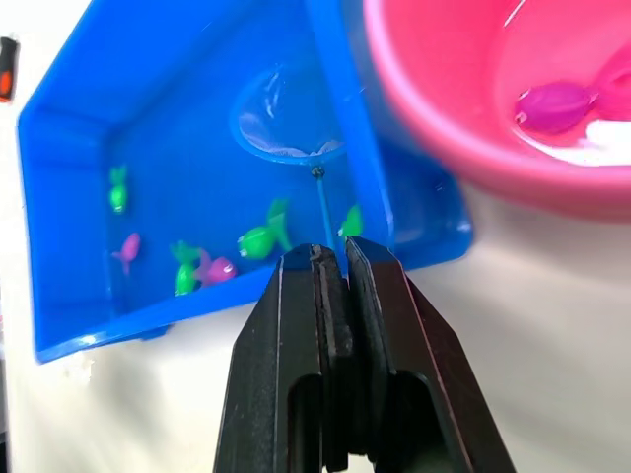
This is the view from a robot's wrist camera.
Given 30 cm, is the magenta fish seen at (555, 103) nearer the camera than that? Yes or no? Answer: Yes
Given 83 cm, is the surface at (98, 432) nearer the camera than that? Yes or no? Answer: Yes
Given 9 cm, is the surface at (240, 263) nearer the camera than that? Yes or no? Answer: No
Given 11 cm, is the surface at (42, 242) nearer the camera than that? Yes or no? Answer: No
